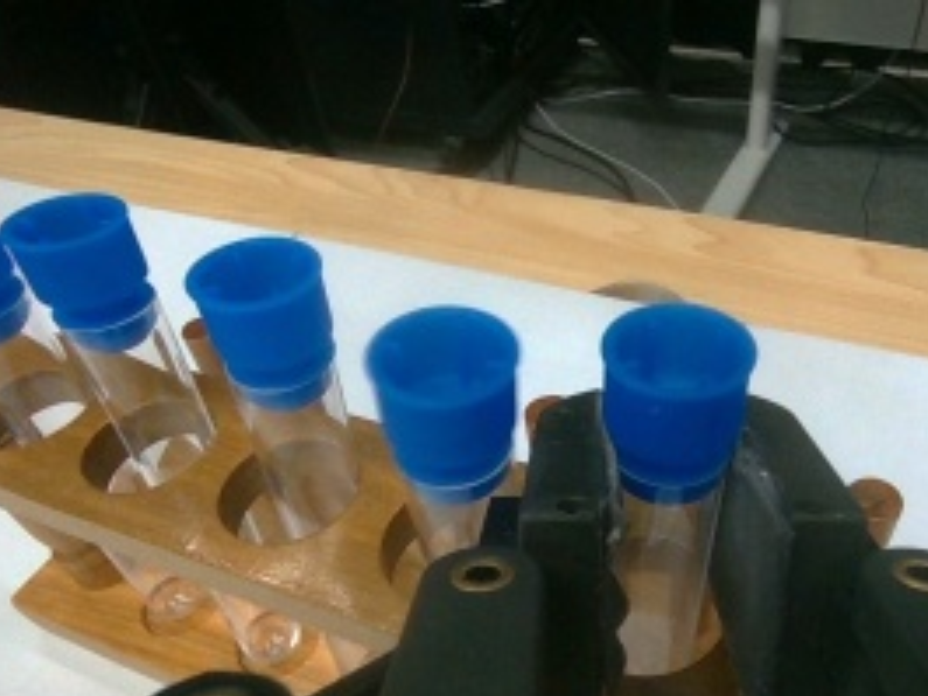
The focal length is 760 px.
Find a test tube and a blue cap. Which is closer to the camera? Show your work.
Test tube: at (257, 292), depth ~ 9.7 cm
Blue cap: at (674, 344), depth ~ 7.2 cm
Depths: 7.2 < 9.7
Answer: blue cap
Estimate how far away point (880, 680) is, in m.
0.064
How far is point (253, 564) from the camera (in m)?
0.113
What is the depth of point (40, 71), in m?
1.262
